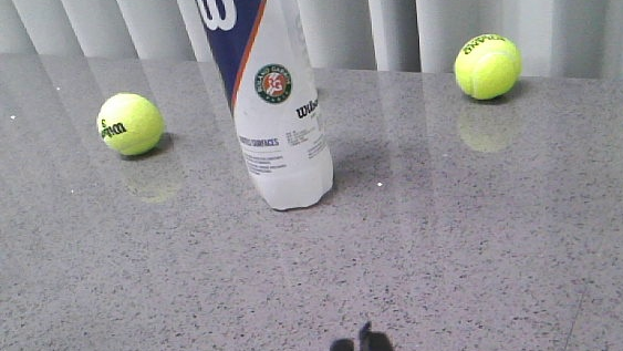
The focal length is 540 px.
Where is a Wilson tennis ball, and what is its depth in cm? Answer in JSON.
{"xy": [128, 121], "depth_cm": 57.7}
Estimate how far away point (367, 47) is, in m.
0.738
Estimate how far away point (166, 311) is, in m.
0.381
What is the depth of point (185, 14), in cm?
85.4
